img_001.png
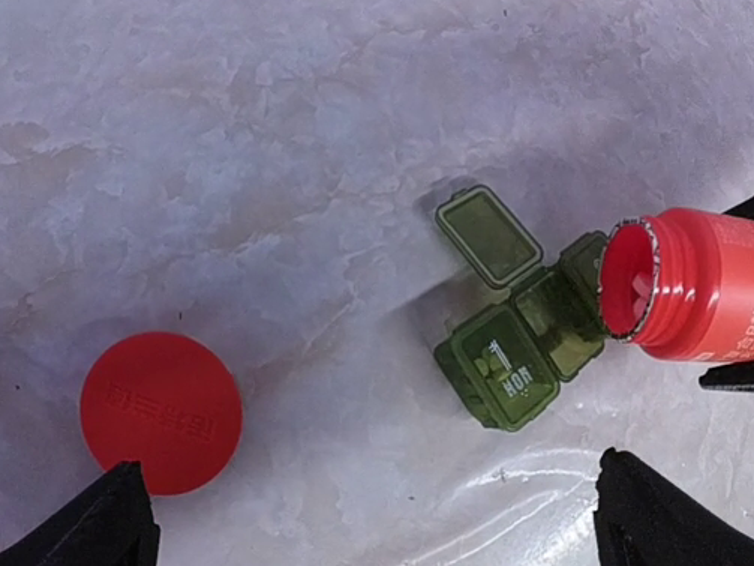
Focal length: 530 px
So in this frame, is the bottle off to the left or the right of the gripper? right
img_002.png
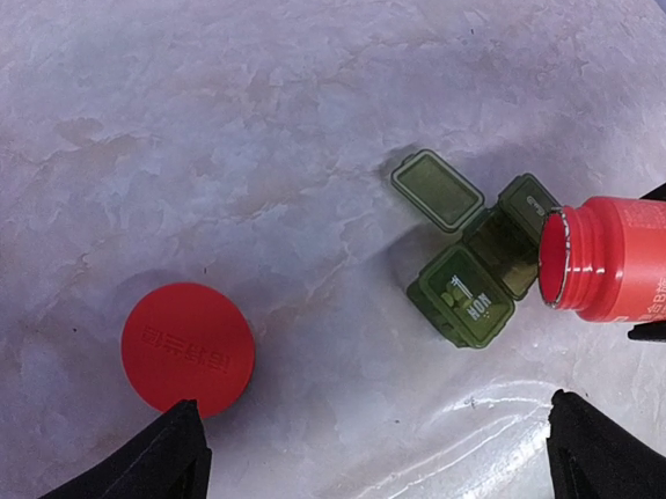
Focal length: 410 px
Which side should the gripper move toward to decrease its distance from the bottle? right
